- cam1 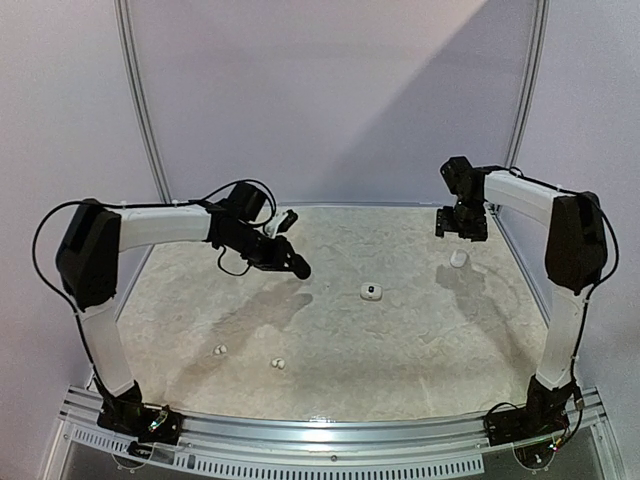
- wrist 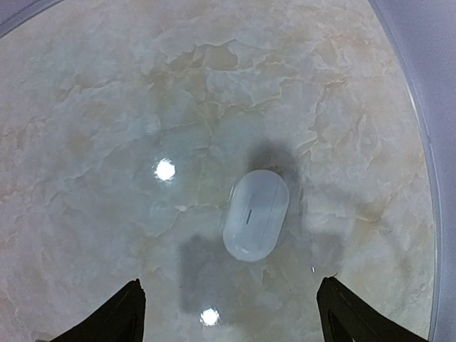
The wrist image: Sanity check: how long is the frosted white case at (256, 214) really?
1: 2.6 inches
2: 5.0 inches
1
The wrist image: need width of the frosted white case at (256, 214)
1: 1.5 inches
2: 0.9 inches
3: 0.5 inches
1
